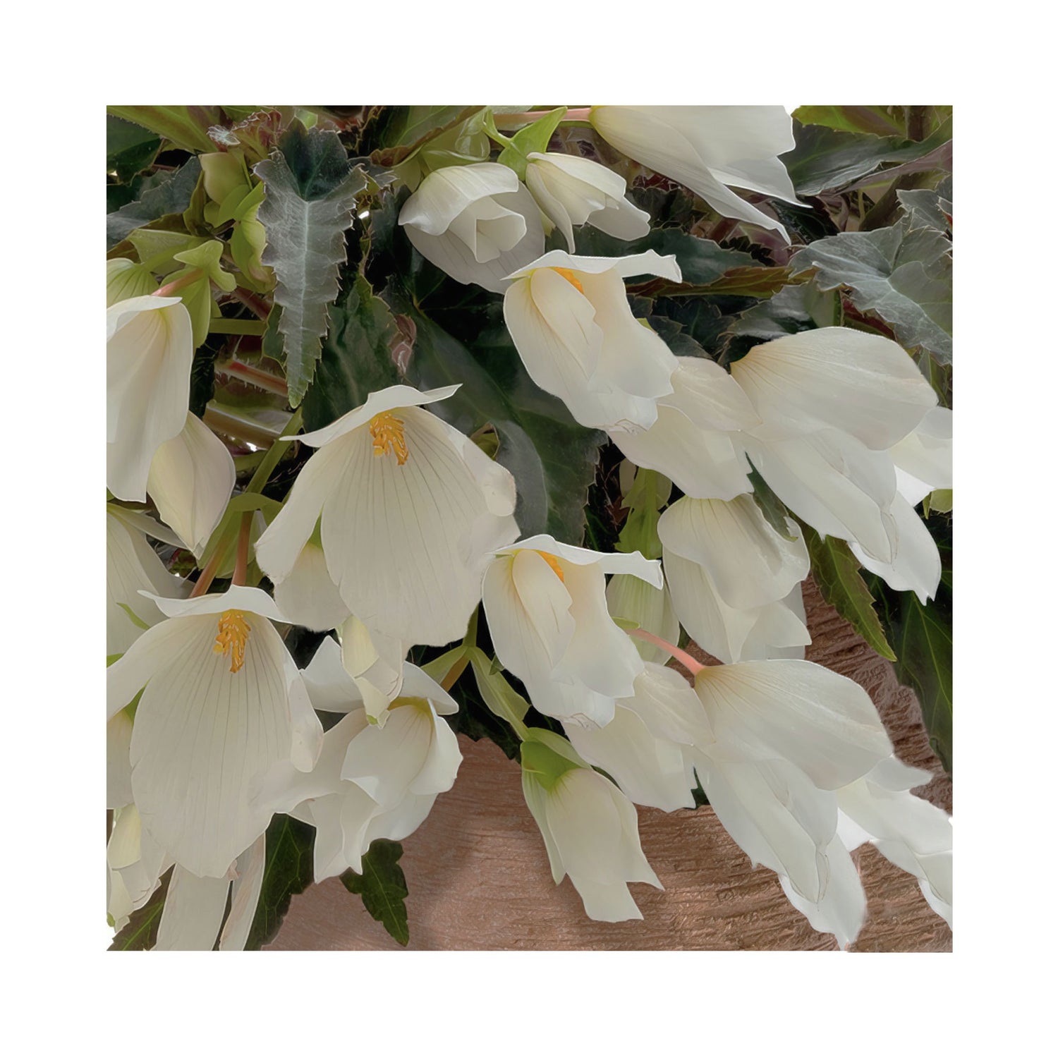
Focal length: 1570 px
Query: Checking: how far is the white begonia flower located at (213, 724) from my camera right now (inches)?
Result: about 12.0 in
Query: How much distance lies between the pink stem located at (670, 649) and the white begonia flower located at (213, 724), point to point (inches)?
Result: about 3.6 in
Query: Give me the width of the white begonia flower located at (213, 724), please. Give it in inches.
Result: about 1.6 in
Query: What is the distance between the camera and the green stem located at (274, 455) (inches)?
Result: about 12.6 in
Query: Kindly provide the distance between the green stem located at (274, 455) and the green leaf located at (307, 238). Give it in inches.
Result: about 2.0 in
